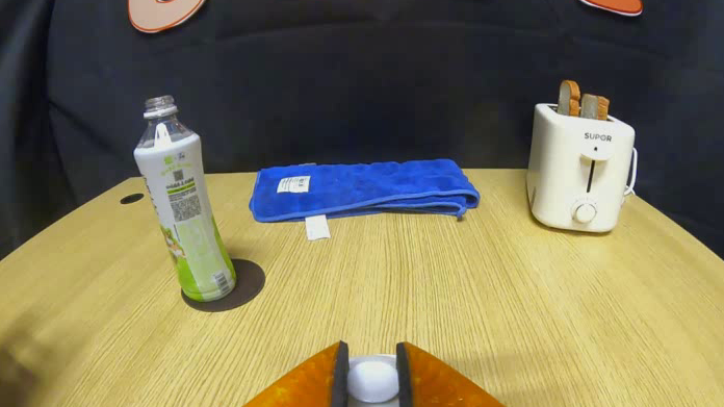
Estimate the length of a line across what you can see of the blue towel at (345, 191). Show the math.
True size ≈ 38.0 cm
Edges: (252, 194), (472, 187)
Size in pixels = √((472 − 252)² + (194 − 187)²) = 220 px
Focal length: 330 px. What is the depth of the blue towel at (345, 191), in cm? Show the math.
Distance from the camera = focal length × true size / size in pixels = 330 × 38.0 / 220 = 57.0 cm
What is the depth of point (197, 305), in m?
0.31
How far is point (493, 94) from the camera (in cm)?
58.5
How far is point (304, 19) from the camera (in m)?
0.53
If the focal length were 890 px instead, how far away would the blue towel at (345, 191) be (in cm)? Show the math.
Distance from the camera = focal length × true size / size in pixels = 890 × 38.0 / 220 = 153.7 cm
